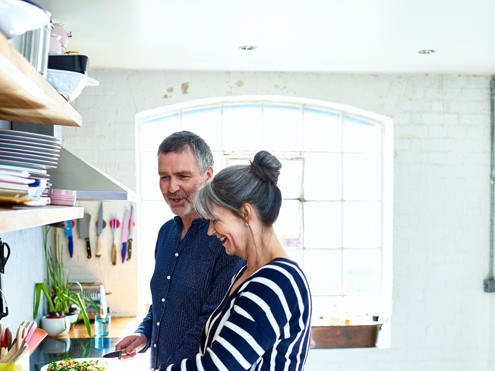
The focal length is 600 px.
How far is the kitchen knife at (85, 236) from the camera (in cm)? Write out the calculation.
Edge pixels: (86, 213), (87, 258)
Physical span across the line of sight ~ 31.4 cm
Span in pixels = sqrt((87 - 86)**2 + (258 - 213)**2) = 45 px
Distance from the camera = focal length * physical span / span in pixels = 600 * 31.4 / 45 = 418.7 cm
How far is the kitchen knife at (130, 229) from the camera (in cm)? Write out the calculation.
Edge pixels: (132, 205), (128, 261)
Physical span across the line of sight ~ 39.8 cm
Span in pixels = sqrt((132 - 128)**2 + (261 - 205)**2) = 56 px
Distance from the camera = focal length * physical span / span in pixels = 600 * 39.8 / 56 = 426.4 cm
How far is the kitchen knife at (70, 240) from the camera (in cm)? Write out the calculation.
Edge pixels: (69, 220), (69, 256)
Physical span across the line of sight ~ 25.4 cm
Span in pixels = 256 - 220 = 36 px
Distance from the camera = focal length * physical span / span in pixels = 600 * 25.4 / 36 = 423.3 cm
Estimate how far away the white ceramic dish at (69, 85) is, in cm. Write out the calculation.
Edge pixels: (46, 77), (99, 84)
Physical span across the line of sight ~ 15.6 cm
Span in pixels = sqrt((99 - 46)**2 + (84 - 77)**2) = 53 px
Distance from the camera = focal length * physical span / span in pixels = 600 * 15.6 / 53 = 176.6 cm
